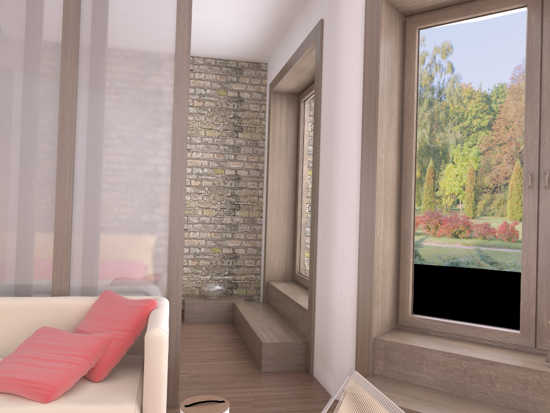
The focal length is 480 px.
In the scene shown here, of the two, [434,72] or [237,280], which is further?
[237,280]

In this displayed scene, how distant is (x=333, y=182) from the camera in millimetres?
3510

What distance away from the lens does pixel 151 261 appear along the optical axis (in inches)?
122

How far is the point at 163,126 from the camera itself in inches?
123

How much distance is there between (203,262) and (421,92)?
357 centimetres

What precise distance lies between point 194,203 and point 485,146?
12.2 ft

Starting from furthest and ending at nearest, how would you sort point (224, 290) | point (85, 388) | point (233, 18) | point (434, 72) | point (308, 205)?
1. point (224, 290)
2. point (308, 205)
3. point (233, 18)
4. point (434, 72)
5. point (85, 388)

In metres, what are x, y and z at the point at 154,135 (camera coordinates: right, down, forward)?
(-0.79, -0.47, 3.12)

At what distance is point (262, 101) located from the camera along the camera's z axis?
6.17 m

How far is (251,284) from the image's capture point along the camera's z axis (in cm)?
611

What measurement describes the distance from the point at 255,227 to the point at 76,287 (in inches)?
130

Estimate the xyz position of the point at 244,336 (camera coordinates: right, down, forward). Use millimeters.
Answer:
(-302, 1297, 4743)

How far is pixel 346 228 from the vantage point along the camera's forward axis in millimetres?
3324

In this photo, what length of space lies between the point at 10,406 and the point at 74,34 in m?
2.18

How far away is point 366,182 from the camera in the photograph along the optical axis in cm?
321

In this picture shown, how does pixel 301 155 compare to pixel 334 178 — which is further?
pixel 301 155

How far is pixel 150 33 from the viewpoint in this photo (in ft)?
10.3

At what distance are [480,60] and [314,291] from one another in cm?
207

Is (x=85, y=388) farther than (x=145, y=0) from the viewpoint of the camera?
No

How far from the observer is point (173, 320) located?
312 centimetres

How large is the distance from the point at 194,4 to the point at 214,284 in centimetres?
310

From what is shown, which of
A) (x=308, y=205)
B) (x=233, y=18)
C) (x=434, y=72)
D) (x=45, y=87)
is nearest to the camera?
(x=45, y=87)

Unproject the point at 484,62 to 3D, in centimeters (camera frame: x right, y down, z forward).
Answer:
(139, -95, 315)
